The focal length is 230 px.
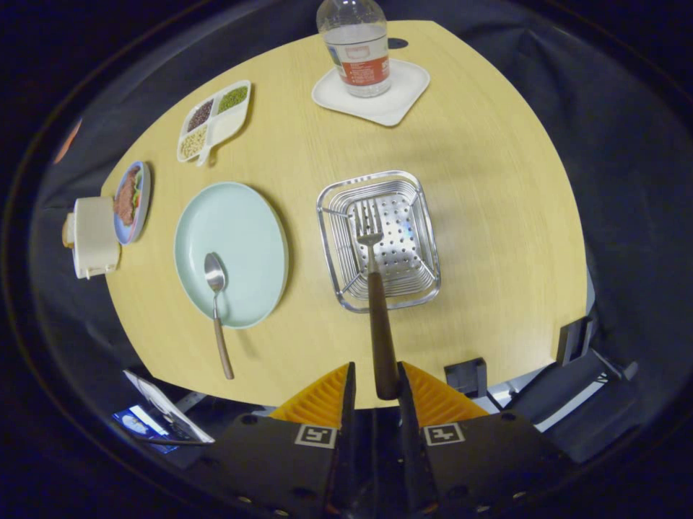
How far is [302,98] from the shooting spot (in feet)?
0.807

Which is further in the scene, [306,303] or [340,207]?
[306,303]

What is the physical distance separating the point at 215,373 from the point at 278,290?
0.289 meters

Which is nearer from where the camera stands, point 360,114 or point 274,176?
point 360,114

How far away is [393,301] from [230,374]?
24.9cm

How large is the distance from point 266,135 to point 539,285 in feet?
1.368

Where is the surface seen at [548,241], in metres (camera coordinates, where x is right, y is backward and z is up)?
(0.234, -0.196, 0.027)

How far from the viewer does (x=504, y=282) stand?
21.6 centimetres

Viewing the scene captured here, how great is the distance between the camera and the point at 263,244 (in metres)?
0.271

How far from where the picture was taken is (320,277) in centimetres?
26.7

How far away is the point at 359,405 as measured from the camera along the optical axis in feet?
0.936

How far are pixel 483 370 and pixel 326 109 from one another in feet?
1.413

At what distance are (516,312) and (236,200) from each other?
0.383 meters

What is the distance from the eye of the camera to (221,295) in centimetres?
29.9

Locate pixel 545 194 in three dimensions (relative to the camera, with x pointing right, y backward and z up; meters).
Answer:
(0.232, -0.190, 0.094)

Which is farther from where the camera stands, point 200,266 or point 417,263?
point 200,266

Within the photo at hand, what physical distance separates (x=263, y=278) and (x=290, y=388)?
0.674 ft

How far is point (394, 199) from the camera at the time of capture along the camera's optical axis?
235 millimetres

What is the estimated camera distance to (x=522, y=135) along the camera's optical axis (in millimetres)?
186

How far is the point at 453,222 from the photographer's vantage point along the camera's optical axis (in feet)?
0.734

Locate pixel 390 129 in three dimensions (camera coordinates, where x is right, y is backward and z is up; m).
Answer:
(0.045, -0.228, 0.176)
